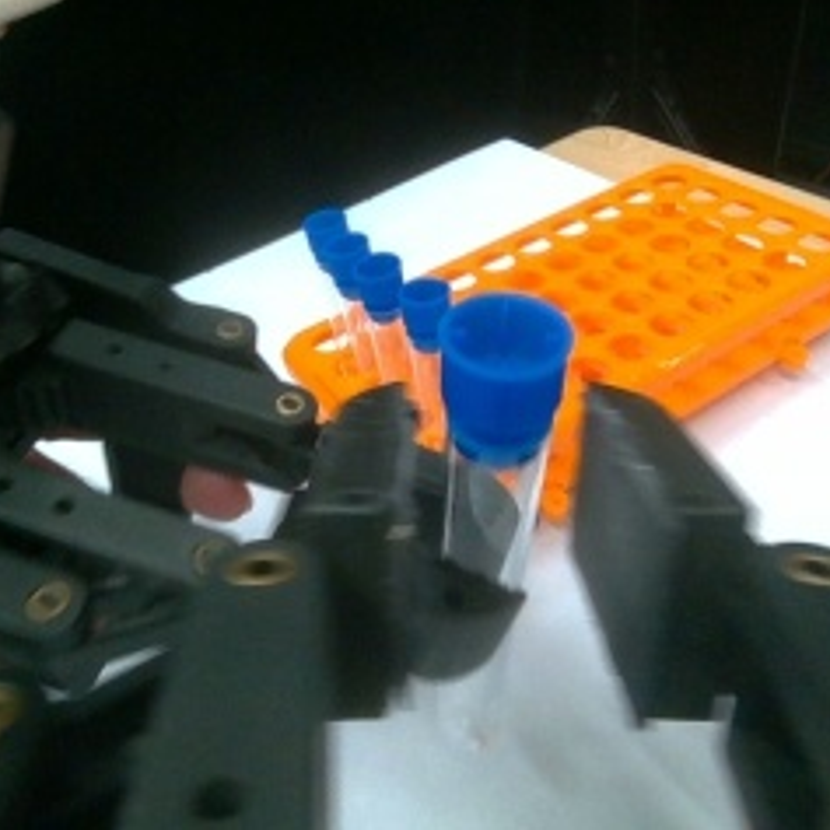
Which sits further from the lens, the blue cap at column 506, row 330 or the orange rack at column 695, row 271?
The orange rack
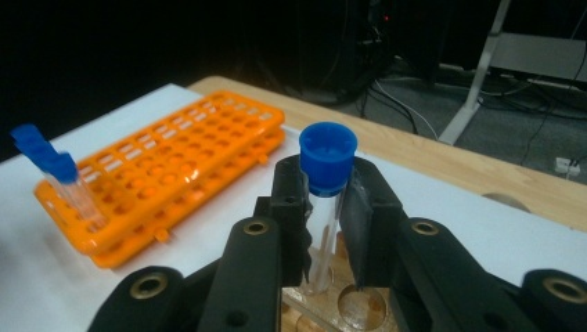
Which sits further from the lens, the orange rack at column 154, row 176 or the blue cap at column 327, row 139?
The orange rack
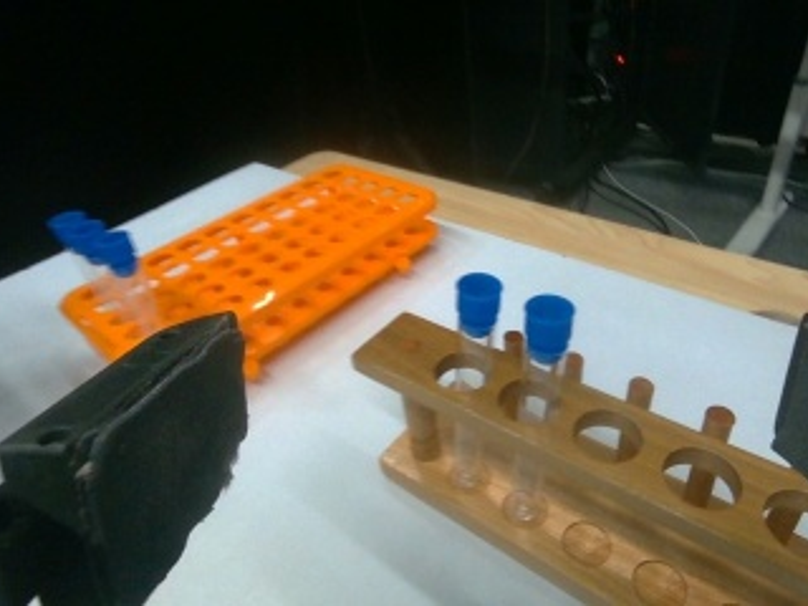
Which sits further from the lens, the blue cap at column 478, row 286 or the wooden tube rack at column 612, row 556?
The wooden tube rack
